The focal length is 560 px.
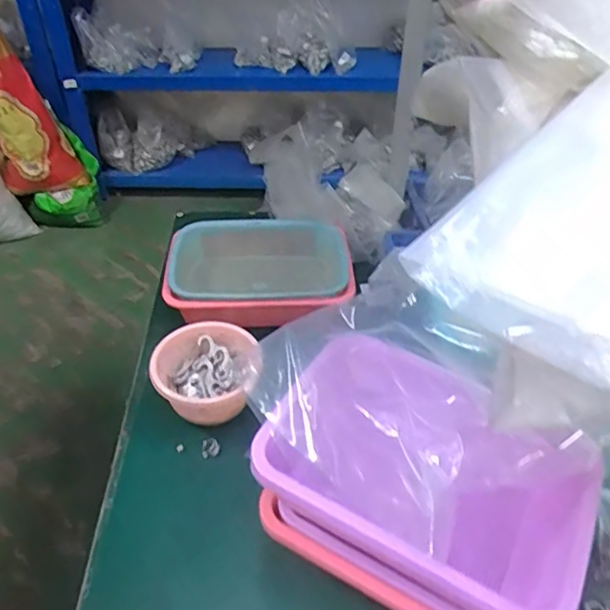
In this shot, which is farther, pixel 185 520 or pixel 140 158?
pixel 140 158

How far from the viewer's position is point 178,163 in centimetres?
268.6

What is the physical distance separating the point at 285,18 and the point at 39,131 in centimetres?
104.4

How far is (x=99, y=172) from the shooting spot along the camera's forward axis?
2460 millimetres

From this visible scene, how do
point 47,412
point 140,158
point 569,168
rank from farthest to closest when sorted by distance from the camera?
point 140,158 > point 47,412 > point 569,168

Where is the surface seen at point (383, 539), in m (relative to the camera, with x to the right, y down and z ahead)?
(0.072, 0.216, 0.507)

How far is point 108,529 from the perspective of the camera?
2.186ft

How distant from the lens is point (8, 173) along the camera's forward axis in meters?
2.43

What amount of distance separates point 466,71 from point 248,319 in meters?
0.50

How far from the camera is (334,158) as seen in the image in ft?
8.67

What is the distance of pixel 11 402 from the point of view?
1.70 m

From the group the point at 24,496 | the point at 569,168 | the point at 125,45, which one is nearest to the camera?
the point at 569,168

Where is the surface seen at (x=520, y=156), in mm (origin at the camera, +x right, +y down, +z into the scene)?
(137, -94, 362)

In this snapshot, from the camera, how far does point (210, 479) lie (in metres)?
0.71

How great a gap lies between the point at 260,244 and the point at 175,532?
559 mm

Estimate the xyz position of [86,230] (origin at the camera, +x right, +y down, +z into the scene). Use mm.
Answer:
(-979, -335, 2483)

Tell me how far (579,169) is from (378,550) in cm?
36.5

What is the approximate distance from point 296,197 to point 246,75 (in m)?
1.59

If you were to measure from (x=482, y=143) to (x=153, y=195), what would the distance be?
2.32 metres

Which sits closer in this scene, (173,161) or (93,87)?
(93,87)

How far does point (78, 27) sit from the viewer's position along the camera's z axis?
214.3cm

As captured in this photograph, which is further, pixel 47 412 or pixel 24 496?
pixel 47 412

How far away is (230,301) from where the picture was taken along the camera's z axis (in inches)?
33.99
